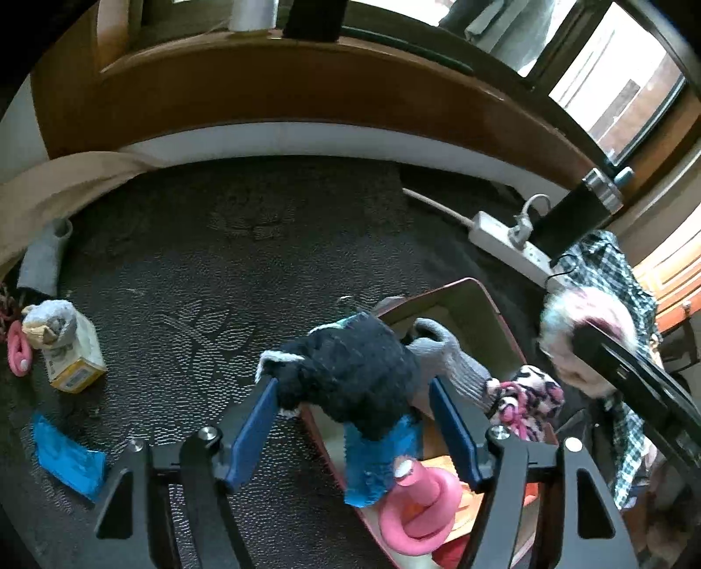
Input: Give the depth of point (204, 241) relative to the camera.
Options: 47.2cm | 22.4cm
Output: 22.4cm
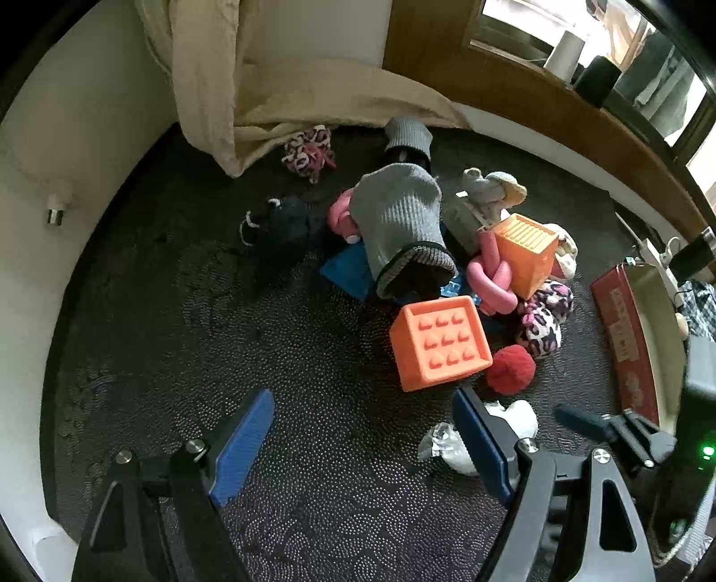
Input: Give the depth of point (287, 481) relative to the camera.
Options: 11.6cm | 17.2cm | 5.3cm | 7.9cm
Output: 17.2cm
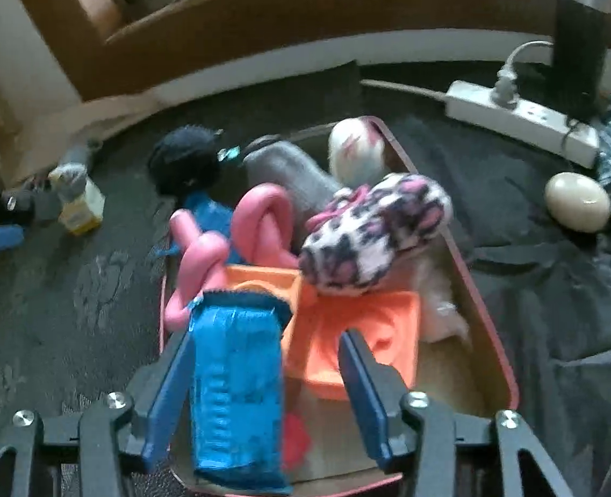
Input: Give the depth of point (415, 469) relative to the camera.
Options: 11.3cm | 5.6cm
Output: 5.6cm
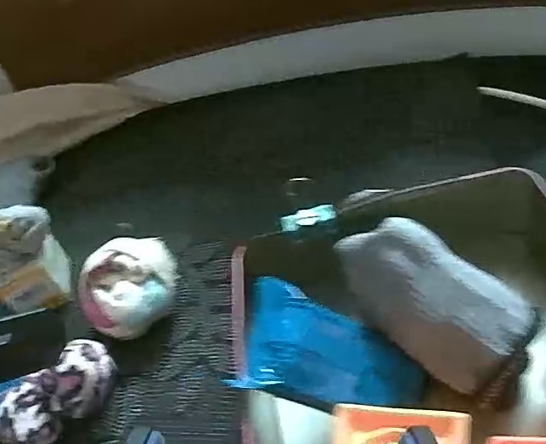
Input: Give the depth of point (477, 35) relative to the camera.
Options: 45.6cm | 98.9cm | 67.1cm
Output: 45.6cm
